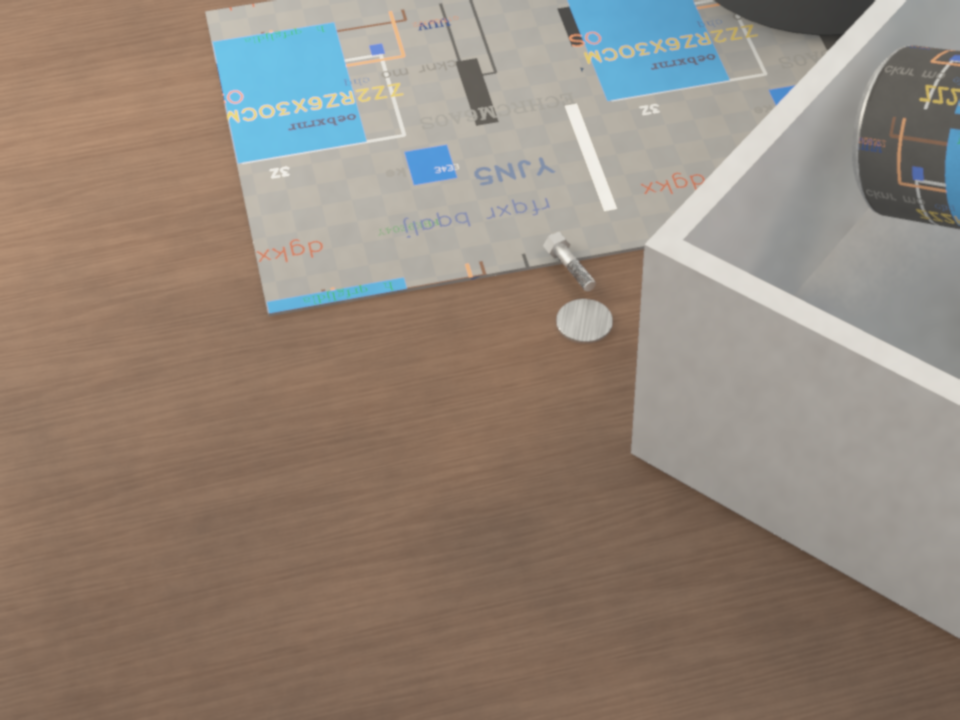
the coin at [584, 321] distance from viewpoint: 82.0 centimetres
camera depth of the bolt at [568, 259]: 83.3 centimetres
the coin at [584, 321] / the spot at pixel [837, 94] distance: 14.5 centimetres
distance from camera to the spot at pixel [837, 94]: 74.9 centimetres
range to the spot at pixel [950, 240]: 84.2 centimetres
